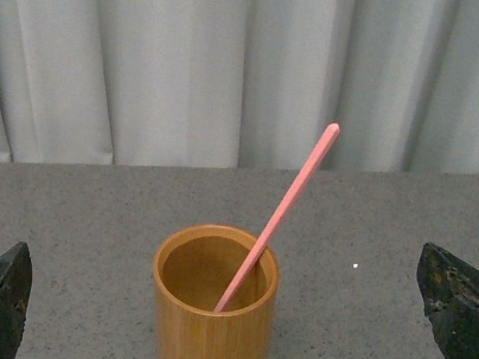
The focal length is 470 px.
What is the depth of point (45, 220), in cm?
54.2
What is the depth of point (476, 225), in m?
0.539
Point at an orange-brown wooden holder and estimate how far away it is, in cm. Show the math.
Location: (212, 353)
Edges: (157, 326), (270, 326)
Size in the image = 270 - 157 = 113 px
True size ≈ 7.4 cm
Distance from the camera = focal length * true size / size in the image = 470 * 7.4 / 113 = 30.8 cm
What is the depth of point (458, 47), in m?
0.600
